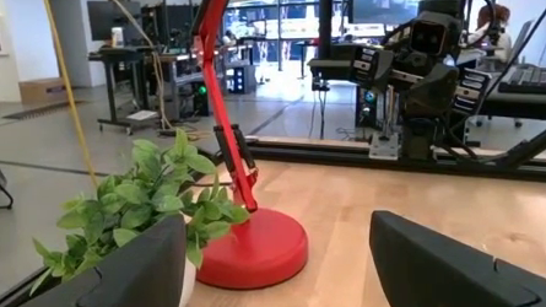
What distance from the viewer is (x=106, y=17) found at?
15.165ft

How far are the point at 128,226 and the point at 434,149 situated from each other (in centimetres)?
64.1

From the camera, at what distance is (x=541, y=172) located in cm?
67.7

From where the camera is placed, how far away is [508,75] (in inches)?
47.28

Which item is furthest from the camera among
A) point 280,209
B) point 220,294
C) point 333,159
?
point 333,159

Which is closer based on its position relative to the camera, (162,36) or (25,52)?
(162,36)

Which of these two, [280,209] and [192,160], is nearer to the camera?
[192,160]

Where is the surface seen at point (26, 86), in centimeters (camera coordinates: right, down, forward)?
(-369.3, -100.3, 562.6)

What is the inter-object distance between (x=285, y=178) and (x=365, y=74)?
8.73 inches

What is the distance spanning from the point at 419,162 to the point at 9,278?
195.5 centimetres

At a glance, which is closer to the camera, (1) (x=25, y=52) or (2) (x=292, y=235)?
(2) (x=292, y=235)

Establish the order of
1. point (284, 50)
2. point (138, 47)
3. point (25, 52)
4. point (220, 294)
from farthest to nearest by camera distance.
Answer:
point (25, 52) > point (284, 50) > point (138, 47) > point (220, 294)

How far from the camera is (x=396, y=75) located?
1.896 feet

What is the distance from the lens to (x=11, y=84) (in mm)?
5558

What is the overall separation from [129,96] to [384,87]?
537.8 centimetres

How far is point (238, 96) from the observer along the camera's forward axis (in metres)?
5.19

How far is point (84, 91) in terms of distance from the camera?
5.58 metres

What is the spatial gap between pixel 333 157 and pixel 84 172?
3.01m

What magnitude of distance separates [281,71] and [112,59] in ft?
6.75

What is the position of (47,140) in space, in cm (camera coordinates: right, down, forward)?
(-249.3, -14.2, 417.4)

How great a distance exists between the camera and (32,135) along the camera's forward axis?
435.2 centimetres

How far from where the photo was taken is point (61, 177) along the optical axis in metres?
3.14

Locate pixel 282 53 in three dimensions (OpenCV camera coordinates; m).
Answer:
(0.112, -1.249, 5.006)
